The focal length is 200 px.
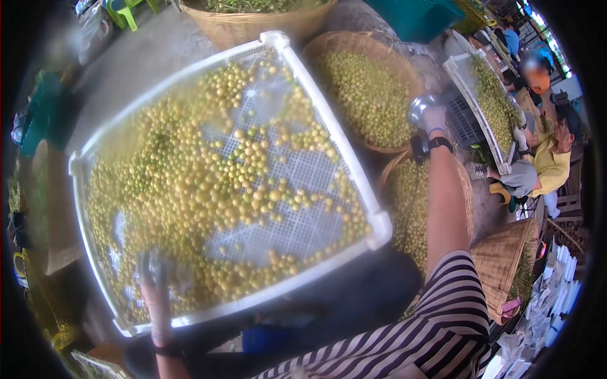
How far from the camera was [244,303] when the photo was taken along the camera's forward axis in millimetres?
329

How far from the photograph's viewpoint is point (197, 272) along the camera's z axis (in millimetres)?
343

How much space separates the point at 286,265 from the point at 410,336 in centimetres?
27.4

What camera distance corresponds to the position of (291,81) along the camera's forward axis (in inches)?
17.03

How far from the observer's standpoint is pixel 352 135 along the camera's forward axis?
58.9 cm

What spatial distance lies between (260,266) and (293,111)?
0.350 metres

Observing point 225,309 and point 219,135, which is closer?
point 225,309

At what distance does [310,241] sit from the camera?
39.6 cm

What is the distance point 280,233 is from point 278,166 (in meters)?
0.141

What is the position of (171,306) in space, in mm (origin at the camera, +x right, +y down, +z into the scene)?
(-301, 282, 313)

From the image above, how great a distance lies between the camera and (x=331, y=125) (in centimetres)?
40.2

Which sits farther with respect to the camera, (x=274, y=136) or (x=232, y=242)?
(x=274, y=136)

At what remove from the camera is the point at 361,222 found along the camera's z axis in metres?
0.408

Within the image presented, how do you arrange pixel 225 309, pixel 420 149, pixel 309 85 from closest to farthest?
1. pixel 225 309
2. pixel 420 149
3. pixel 309 85

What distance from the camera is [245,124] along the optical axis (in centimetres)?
41.1

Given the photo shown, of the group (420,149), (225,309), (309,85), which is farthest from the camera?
(309,85)

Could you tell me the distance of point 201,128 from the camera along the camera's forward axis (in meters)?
0.401

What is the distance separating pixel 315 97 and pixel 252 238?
0.336m

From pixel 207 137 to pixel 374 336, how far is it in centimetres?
48.8

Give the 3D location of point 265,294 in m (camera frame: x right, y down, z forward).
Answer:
(-0.070, 0.220, 0.347)

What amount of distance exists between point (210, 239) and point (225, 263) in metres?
0.060

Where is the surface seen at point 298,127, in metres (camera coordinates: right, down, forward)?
(-0.005, -0.131, 0.423)

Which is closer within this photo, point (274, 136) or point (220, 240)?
point (220, 240)
